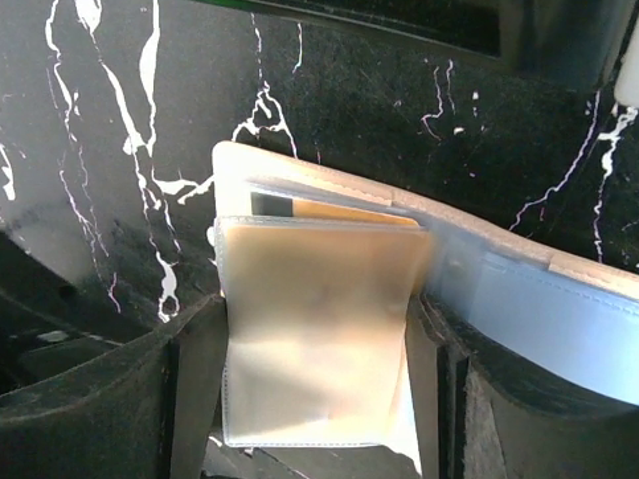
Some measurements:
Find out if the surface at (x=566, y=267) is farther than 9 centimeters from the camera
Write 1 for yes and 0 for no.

1

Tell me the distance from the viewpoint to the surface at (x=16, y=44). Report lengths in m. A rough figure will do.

0.20 meters.

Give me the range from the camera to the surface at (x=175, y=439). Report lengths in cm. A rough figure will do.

10 centimeters.

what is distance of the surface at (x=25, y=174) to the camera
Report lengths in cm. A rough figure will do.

24 centimeters.

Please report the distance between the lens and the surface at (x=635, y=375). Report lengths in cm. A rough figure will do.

12 centimeters.

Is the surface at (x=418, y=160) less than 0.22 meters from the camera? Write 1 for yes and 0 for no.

1

